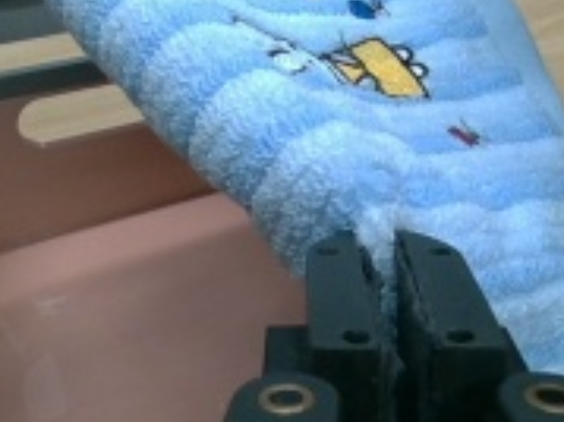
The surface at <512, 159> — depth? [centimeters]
16.9 centimeters
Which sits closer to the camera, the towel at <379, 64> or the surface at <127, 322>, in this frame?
the towel at <379, 64>
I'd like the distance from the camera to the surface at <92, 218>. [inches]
13.5 inches
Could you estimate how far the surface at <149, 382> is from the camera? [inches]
11.0 inches
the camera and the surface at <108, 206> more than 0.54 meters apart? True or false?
false
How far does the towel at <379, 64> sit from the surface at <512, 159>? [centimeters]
4.0 centimeters
